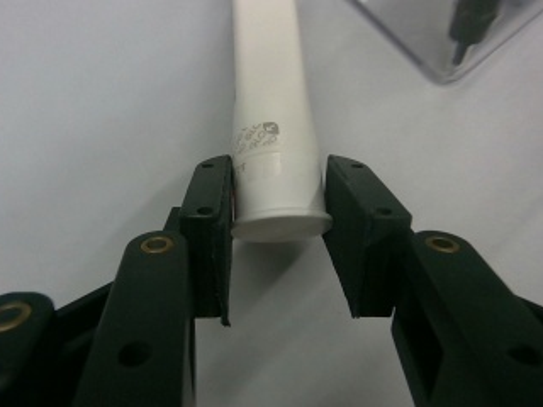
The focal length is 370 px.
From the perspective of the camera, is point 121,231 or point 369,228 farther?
point 121,231

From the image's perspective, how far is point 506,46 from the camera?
13.7 centimetres

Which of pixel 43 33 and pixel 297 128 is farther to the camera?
pixel 43 33

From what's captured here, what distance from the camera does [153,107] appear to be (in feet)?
0.419

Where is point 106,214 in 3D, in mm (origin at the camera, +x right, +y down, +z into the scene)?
(-56, 4, 122)

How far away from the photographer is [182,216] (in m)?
0.076

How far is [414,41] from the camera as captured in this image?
136 mm

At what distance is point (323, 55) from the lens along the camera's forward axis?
13.3 centimetres

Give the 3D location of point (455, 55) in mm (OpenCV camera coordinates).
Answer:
(61, -49, 125)

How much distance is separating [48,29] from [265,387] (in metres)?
0.147

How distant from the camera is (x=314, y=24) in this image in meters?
0.135

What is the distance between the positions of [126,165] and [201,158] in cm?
2.6

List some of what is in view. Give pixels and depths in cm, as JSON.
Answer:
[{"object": "white marker", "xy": [274, 138], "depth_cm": 9.5}]

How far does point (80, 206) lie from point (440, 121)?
12.8 centimetres

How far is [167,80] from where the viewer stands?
0.129 metres

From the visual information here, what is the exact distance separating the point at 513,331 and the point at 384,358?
7.0 cm

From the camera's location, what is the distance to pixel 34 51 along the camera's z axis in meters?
0.129
